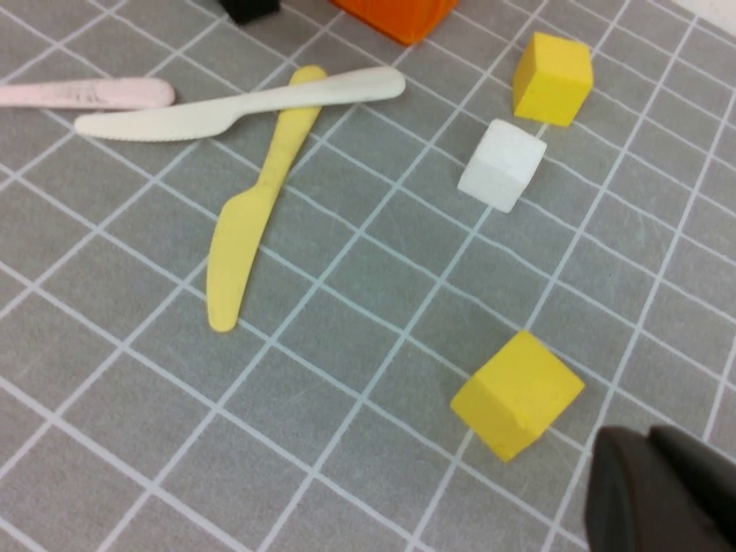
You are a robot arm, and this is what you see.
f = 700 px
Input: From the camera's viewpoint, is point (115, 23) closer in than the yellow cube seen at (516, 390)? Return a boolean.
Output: false
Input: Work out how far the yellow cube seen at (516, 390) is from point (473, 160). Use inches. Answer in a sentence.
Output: It's about 5.3in.
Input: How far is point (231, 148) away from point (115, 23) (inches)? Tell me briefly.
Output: Around 4.2in, point to point.
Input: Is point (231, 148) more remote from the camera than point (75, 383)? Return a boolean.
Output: true
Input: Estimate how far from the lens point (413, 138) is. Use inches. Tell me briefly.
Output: Estimated at 15.5in.
